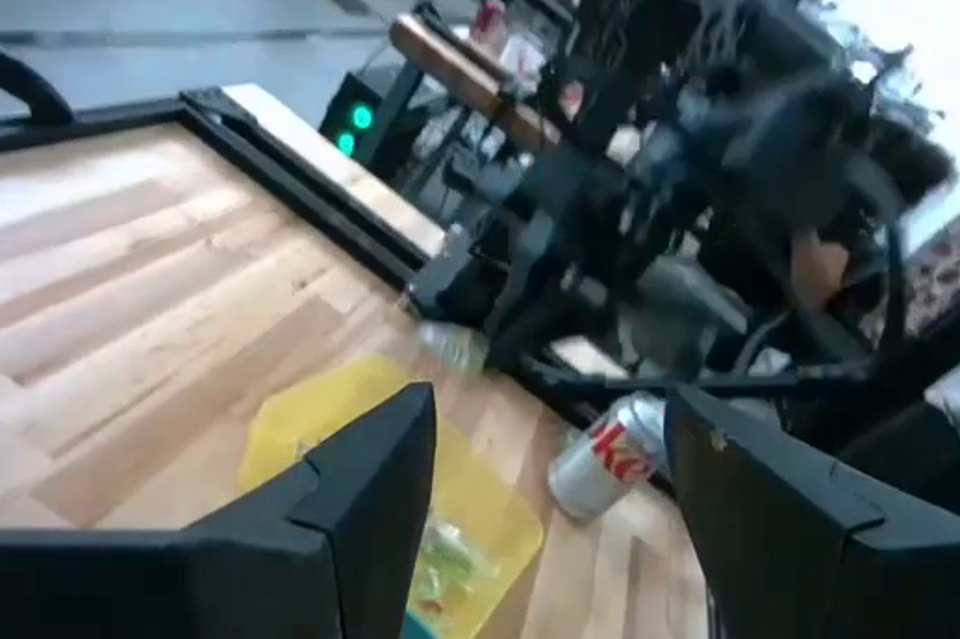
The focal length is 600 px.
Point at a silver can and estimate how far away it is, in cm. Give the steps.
Location: (612, 456)
Edge pixels: (588, 429), (637, 482)
Span in pixels = sqrt((637 - 588)^2 + (482 - 429)^2) = 72 px
Actual span: about 6.1 cm
Distance = focal length * actual span / span in pixels = 600 * 6.1 / 72 = 50.8 cm
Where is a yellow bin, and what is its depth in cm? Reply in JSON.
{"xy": [315, 406], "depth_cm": 42.7}
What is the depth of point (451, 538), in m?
0.44
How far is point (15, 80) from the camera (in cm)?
48.7
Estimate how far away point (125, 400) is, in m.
0.39
